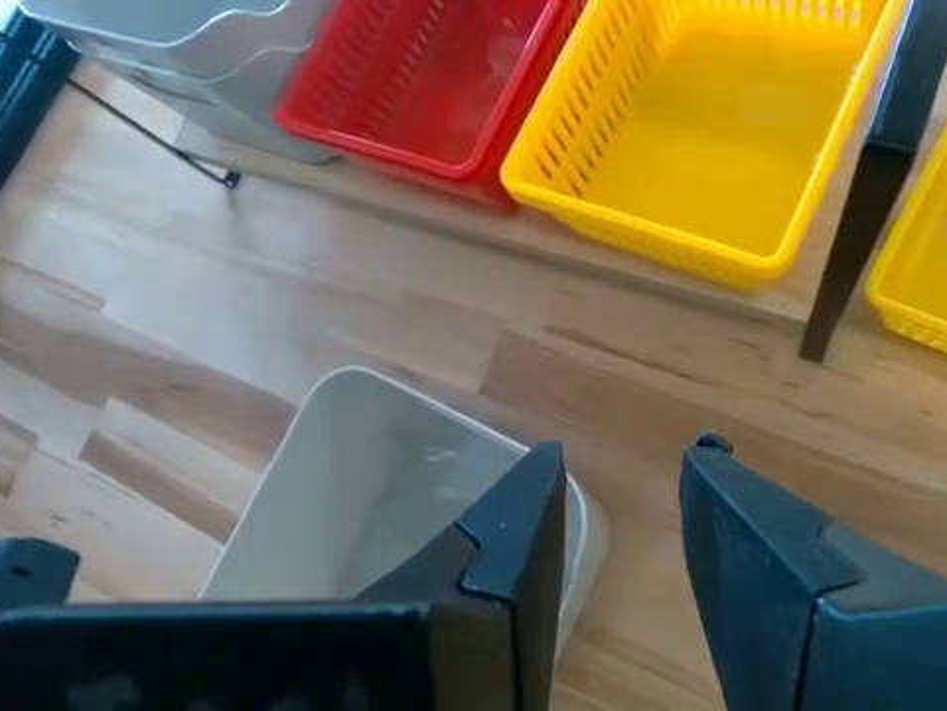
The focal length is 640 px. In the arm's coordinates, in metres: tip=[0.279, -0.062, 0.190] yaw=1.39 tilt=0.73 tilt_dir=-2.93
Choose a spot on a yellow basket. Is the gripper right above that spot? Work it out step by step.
Yellow basket: pixel (687, 131)
Going straight down, the gripper lands at: (733, 526)
Offset right in the image ~ -0.004 m
Offset up in the image ~ 0.178 m
Image right, in the arm's axes = (cos(yaw), sin(yaw)) = (cos(1.39), sin(1.39)) = (0.180, 0.984)
Image up, in the arm's axes = (-sin(yaw), cos(yaw)) = (-0.984, 0.180)
Move = offset right * image right + offset up * image up = -0.004 * (0.180, 0.984) + 0.178 * (-0.984, 0.180) = (-0.176, 0.028) m
New position = tip + move = (0.279, -0.062) + (-0.176, 0.028) = (0.103, -0.034) m
Distance to move = sqrt((-0.176)**2 + 0.028**2) = 0.178 m
Lined up (within 0.02 m)? 0.178 >= 0.02, so no
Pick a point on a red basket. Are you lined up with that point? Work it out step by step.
Red basket: pixel (421, 76)
Going straight down, the gripper lands at: (733, 526)
Offset right in the image ~ -0.144 m
Offset up in the image ~ 0.236 m
Image right, in the arm's axes = (cos(yaw), sin(yaw)) = (cos(1.39), sin(1.39)) = (0.180, 0.984)
Image up, in the arm's axes = (-sin(yaw), cos(yaw)) = (-0.984, 0.180)
Move = offset right * image right + offset up * image up = -0.144 * (0.180, 0.984) + 0.236 * (-0.984, 0.180) = (-0.258, -0.099) m
New position = tip + move = (0.279, -0.062) + (-0.258, -0.099) = (0.021, -0.161) m
Distance to move = sqrt((-0.258)**2 + (-0.099)**2) = 0.276 m
Lined up (within 0.02 m)? 0.276 >= 0.02, so no
